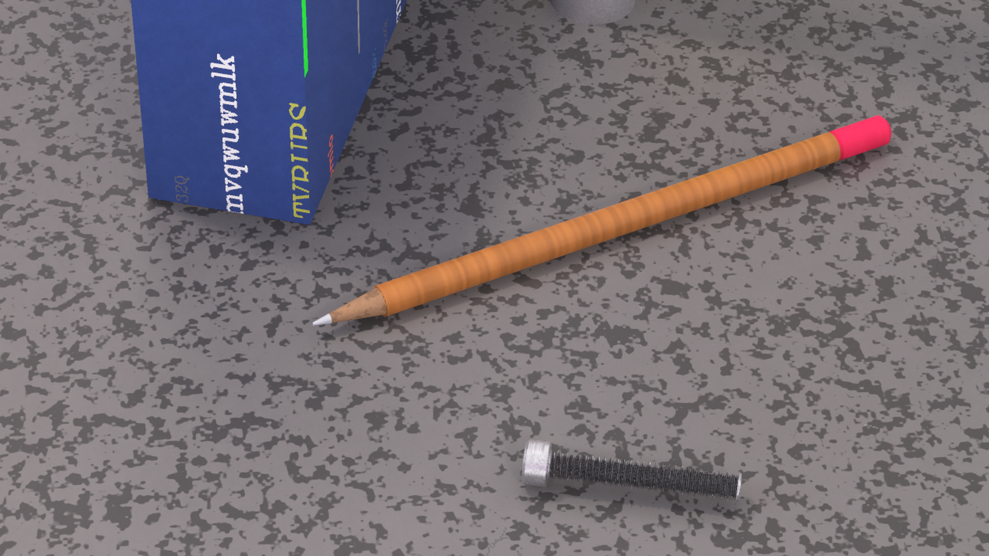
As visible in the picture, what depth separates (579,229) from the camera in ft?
2.05

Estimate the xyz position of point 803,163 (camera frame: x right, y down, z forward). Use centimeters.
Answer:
(7.0, -2.6, 64.5)

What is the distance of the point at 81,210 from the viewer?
63.7cm

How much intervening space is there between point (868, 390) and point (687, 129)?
93 millimetres

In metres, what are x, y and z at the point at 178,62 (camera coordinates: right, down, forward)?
(-0.068, -0.047, 0.610)

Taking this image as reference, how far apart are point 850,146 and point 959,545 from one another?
0.12m

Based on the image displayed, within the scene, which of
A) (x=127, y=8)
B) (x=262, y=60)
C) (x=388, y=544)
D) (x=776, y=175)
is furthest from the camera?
(x=127, y=8)

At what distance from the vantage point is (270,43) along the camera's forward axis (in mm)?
601

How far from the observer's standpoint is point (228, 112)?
0.62 meters

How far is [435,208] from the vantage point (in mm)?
639

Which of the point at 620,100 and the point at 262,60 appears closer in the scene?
the point at 262,60

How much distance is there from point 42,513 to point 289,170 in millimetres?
101

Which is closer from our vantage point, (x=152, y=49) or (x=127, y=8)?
(x=152, y=49)

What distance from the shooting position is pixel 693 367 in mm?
603

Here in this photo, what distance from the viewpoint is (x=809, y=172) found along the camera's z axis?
25.62 inches

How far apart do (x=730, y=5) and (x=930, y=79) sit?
0.05 metres

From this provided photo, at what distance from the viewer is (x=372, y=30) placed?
26.11 inches
